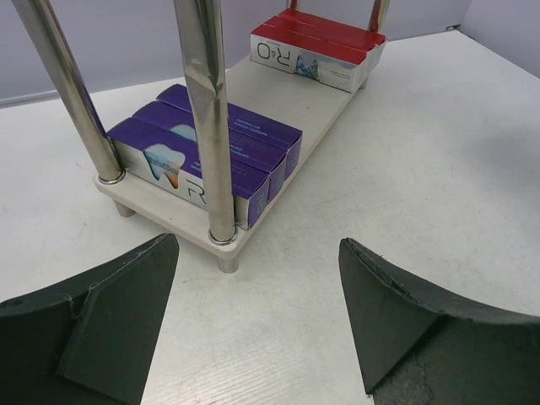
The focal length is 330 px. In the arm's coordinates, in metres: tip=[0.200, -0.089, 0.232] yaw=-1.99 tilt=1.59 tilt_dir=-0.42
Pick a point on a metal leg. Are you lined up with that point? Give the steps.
Metal leg: pixel (90, 135)
Where the gripper would land, going straight down: (254, 371)
Offset right in the picture: about -0.174 m
Offset up in the picture: about 0.183 m
Picture right, in the arm's axes = (cos(yaw), sin(yaw)) = (cos(-1.99), sin(-1.99)) = (-0.407, -0.913)
Picture up, in the arm's axes = (-sin(yaw), cos(yaw)) = (0.913, -0.407)
Move = offset right * picture right + offset up * picture up = -0.174 * (-0.407, -0.913) + 0.183 * (0.913, -0.407) = (0.238, 0.084) m
New position = tip + move = (0.200, -0.089) + (0.238, 0.084) = (0.438, -0.005) m
Length of the move = sqrt(0.238^2 + 0.084^2) = 0.252 m
Lined up (within 0.02 m)? 0.252 >= 0.02, so no
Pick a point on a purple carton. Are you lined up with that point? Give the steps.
Purple carton: pixel (154, 153)
Where the gripper would land, going straight down: (254, 371)
Offset right in the picture: about -0.111 m
Offset up in the picture: about 0.177 m
Picture right, in the arm's axes = (cos(yaw), sin(yaw)) = (cos(-1.99), sin(-1.99)) = (-0.407, -0.913)
Picture up, in the arm's axes = (-sin(yaw), cos(yaw)) = (0.913, -0.407)
Move = offset right * picture right + offset up * picture up = -0.111 * (-0.407, -0.913) + 0.177 * (0.913, -0.407) = (0.207, 0.029) m
New position = tip + move = (0.200, -0.089) + (0.207, 0.029) = (0.407, -0.060) m
Length of the move = sqrt(0.207^2 + 0.029^2) = 0.209 m
Lined up (within 0.02 m)? 0.209 >= 0.02, so no
